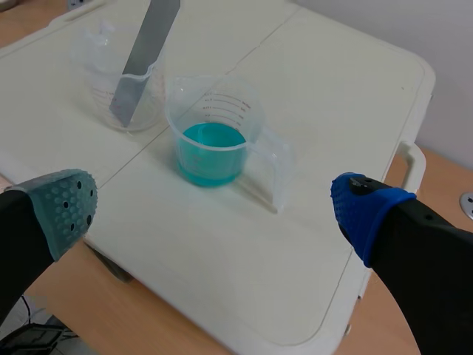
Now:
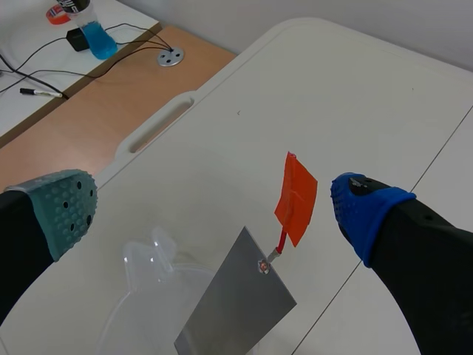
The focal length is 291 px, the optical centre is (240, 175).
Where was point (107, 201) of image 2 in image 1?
[46, 47]
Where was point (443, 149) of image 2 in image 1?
[276, 33]
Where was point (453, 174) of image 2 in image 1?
[280, 43]
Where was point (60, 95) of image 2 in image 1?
out of view
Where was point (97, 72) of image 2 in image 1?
out of view
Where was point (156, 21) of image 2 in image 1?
out of view
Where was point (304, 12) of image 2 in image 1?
out of view
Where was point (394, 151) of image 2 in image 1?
[249, 32]
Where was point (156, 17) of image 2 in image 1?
out of view
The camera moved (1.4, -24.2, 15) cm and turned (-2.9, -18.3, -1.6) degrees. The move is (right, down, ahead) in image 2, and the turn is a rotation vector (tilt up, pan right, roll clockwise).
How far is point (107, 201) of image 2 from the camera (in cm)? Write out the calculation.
Same point in image 1: (46, 47)
Lens distortion: small
Without the rotation = (46, 47) rotated by (2.9, 18.3, 1.6) degrees = (160, 45)
Parallax in y = 45 − 201 = -156 px
Pixels from centre = 45 − 175 = -130 px
Depth = (focal length × move down − pixels from centre × move ahead) ÷ parallax = (291 × (-24.2) − (-130) × 15) ÷ (-156) = (-7042.2 − (-1950)) ÷ (-156) = -5092.2 ÷ (-156) = 32.6 cm
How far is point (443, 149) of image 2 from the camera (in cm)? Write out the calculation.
Same point in image 1: (276, 33)
Lens distortion: small
Without the rotation = (276, 33) rotated by (2.9, 18.3, 1.6) degrees = (385, 1)
Parallax in y = 1 − 149 = -148 px
Pixels from centre = 1 − 175 = -174 px
Depth = (focal length × move down − pixels from centre × move ahead) ÷ parallax = (291 × (-24.2) − (-174) × 15) ÷ (-148) = (-7042.2 − (-2610)) ÷ (-148) = -4432.2 ÷ (-148) = 29.9 cm
